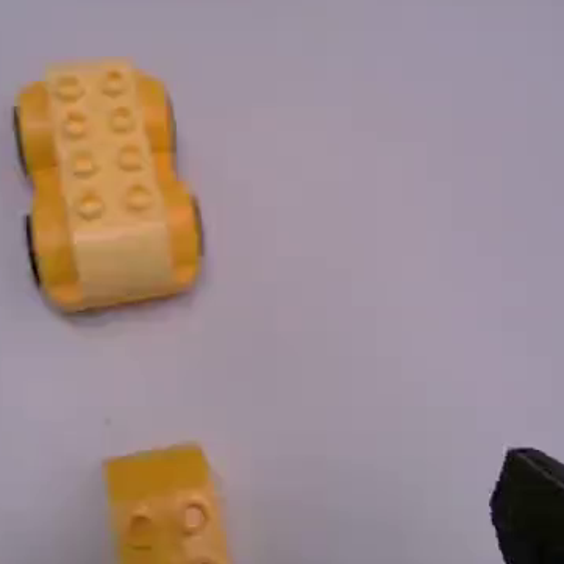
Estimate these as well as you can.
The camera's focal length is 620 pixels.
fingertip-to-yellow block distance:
95 mm.
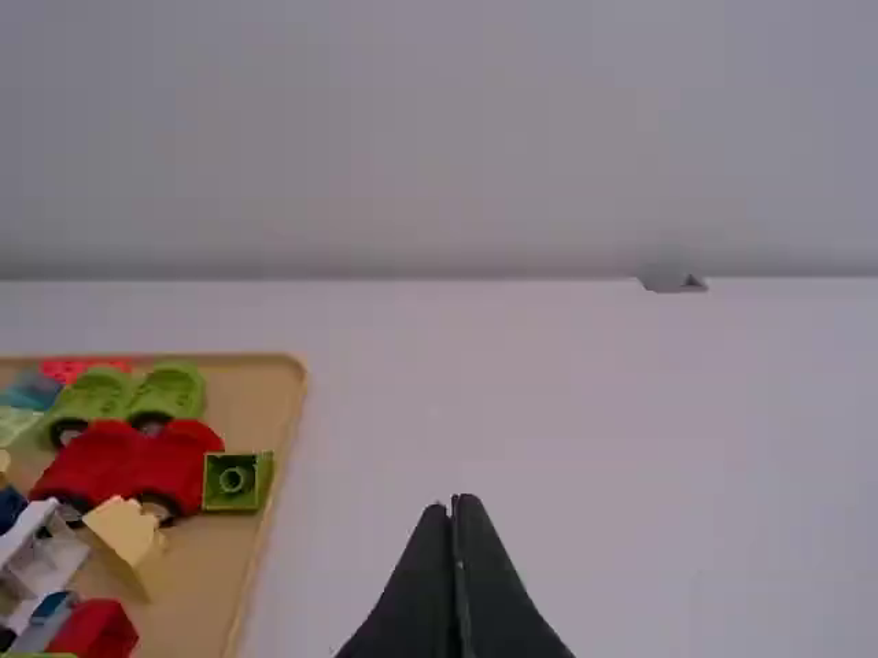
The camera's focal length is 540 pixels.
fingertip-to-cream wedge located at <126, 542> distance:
242 mm.
